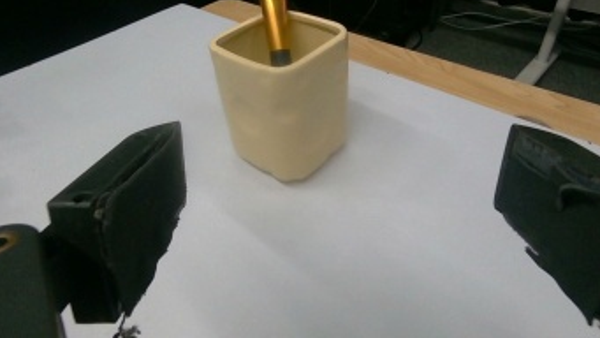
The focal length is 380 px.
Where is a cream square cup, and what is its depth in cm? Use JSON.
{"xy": [282, 101], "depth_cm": 25.4}
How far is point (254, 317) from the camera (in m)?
0.23
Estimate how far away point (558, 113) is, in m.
0.39
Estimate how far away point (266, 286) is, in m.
0.25
